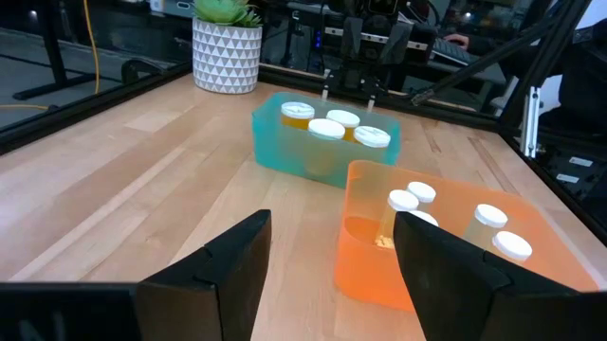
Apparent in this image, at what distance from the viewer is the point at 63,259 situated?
0.23 meters

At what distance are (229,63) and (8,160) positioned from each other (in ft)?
1.20

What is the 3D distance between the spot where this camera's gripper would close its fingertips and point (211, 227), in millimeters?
213

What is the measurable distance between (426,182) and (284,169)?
17.3 centimetres

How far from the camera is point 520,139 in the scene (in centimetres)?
65.3

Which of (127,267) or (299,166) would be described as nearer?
(127,267)

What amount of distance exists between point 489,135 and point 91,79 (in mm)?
3078

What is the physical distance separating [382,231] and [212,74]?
45.6cm

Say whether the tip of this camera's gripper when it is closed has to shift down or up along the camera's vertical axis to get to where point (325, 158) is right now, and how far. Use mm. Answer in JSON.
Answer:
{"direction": "up", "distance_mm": 37}

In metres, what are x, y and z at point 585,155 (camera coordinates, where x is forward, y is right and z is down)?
(0.681, 0.627, -0.041)

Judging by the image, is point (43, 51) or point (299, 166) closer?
point (299, 166)

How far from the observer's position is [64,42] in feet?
10.34

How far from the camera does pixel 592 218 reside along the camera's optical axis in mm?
432

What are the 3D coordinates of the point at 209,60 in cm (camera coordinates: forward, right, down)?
(57.6, -18.3, -21.4)

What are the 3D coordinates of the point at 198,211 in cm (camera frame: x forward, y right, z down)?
(31.1, -10.9, 3.8)

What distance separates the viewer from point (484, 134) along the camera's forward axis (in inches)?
26.85

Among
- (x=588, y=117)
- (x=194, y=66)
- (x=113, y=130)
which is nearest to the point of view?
(x=113, y=130)

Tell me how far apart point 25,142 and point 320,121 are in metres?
0.35

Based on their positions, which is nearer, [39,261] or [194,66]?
[39,261]

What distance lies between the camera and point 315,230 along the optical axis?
0.32m

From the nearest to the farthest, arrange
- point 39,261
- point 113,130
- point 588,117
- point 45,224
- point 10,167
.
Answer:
point 39,261, point 45,224, point 10,167, point 113,130, point 588,117

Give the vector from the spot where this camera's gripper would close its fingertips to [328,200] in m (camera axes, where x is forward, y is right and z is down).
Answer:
(0.257, 0.017, 0.012)

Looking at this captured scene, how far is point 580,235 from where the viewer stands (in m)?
0.39

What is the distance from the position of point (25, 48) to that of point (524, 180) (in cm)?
417.2

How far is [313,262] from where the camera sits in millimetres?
278

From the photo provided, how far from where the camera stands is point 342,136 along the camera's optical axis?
0.38 m

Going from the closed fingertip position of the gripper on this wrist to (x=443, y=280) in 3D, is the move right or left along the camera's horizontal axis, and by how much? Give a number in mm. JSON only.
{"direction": "right", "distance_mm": 23}
